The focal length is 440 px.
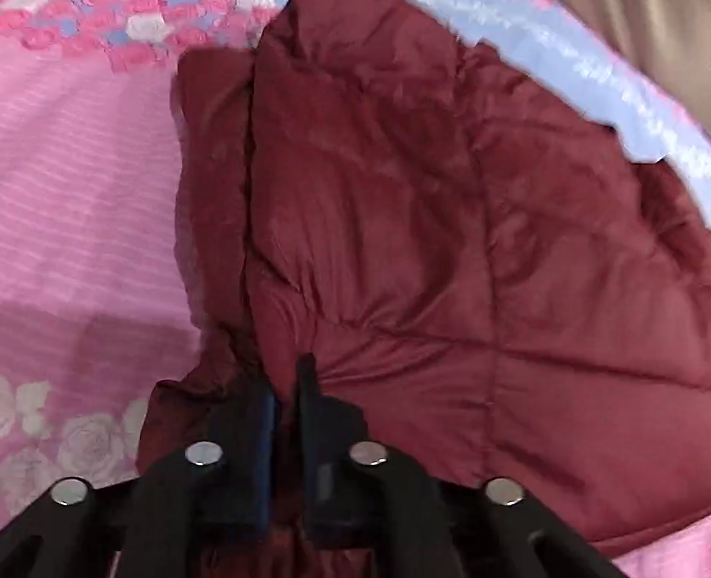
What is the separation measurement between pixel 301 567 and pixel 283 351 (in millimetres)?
68

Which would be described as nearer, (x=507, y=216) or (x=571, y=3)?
(x=507, y=216)

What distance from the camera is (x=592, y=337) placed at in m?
0.180

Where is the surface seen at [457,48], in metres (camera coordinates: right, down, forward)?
(0.065, -0.138, 0.229)

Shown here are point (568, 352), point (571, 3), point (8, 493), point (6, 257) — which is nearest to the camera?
point (8, 493)

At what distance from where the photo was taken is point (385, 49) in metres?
0.207

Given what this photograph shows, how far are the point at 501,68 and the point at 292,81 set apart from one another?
13.6cm

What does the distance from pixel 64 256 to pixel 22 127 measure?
78mm

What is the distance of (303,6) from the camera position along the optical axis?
7.47 inches

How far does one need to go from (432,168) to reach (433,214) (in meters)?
0.026

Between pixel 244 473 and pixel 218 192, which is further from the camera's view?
pixel 218 192

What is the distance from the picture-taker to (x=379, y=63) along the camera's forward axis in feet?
0.678

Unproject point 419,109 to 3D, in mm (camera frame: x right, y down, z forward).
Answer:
(34, -89, 209)

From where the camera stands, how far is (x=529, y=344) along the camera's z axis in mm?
172

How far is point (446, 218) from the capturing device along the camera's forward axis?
0.182 metres

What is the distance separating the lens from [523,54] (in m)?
0.397

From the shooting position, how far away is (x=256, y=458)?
0.079 metres

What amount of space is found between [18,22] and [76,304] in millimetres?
209

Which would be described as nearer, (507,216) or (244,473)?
(244,473)

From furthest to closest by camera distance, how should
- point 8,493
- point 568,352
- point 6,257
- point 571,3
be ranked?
point 571,3 → point 568,352 → point 6,257 → point 8,493

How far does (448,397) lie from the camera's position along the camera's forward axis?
0.517 ft

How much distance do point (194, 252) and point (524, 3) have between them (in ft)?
1.762

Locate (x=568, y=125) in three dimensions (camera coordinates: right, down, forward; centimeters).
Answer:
(13.4, -9.5, 23.7)
